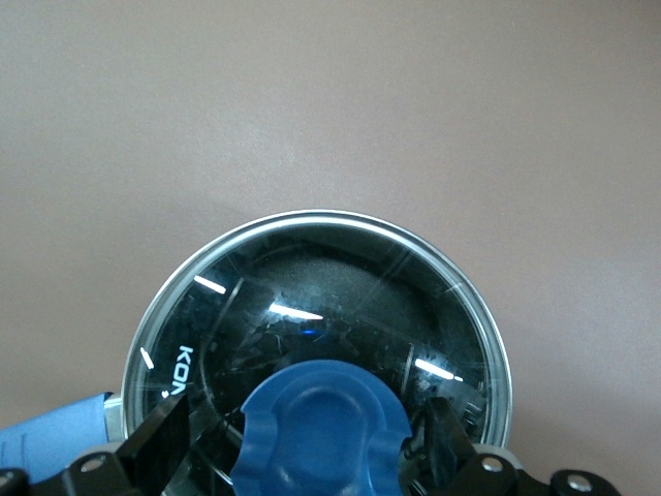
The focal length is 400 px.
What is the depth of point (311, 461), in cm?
13.7
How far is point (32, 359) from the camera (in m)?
0.255
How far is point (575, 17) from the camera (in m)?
0.273
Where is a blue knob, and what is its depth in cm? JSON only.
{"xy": [320, 424], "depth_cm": 13.8}
